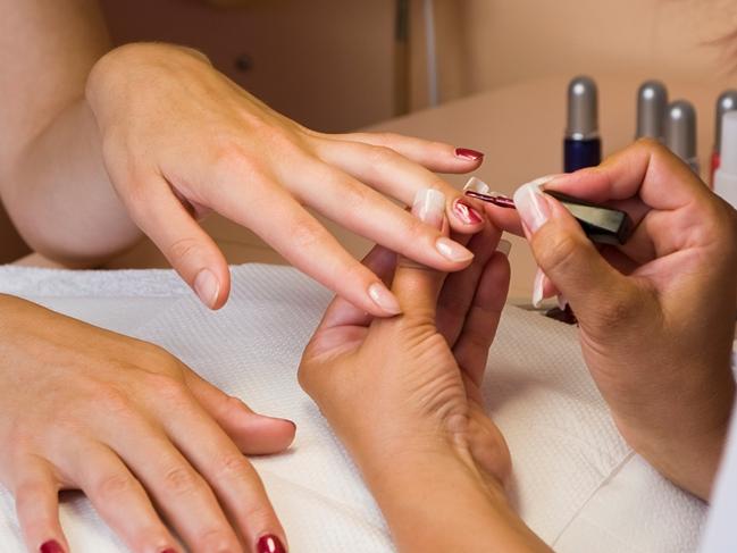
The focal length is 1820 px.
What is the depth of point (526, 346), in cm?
81.8
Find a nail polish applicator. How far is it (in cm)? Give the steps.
Pixel: (583, 214)
Edge pixels: (466, 190), (631, 229)
Size in the image = √((631 - 466)² + (229 - 190)²) = 170 px
Physical size ≈ 6.8 cm
Distance = focal length × physical size / size in the image = 1820 × 6.8 / 170 = 72.8 cm
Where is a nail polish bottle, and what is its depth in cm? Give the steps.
Pixel: (581, 126)
Edge pixels: (580, 168), (584, 76)
Size in the image = √((584 - 580)² + (168 - 76)²) = 92 px
Physical size ≈ 5.5 cm
Distance = focal length × physical size / size in the image = 1820 × 5.5 / 92 = 108.8 cm
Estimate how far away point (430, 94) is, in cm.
149.8
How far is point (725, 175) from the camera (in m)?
0.987
